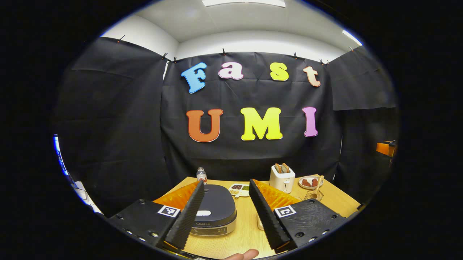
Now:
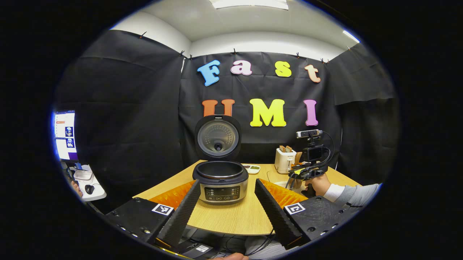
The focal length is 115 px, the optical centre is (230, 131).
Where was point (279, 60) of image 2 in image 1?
[274, 61]
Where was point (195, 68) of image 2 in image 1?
[179, 72]
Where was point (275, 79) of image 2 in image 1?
[270, 84]
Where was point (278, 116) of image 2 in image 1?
[274, 127]
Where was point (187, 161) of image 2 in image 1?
[175, 179]
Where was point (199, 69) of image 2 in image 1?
[183, 74]
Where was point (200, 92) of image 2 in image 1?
[185, 100]
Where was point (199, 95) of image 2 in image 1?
[183, 105]
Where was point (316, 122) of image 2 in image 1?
[315, 133]
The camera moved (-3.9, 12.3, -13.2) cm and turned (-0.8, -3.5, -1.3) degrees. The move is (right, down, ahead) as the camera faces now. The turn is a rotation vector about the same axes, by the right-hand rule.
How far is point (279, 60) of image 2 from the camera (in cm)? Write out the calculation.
Match in image 1: (274, 61)
Lens distortion: too large to triangulate
Depth by eye: about 103.1 cm
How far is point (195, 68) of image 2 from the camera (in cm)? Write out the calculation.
Match in image 1: (179, 72)
Lens distortion: too large to triangulate
Depth by eye: about 114.1 cm
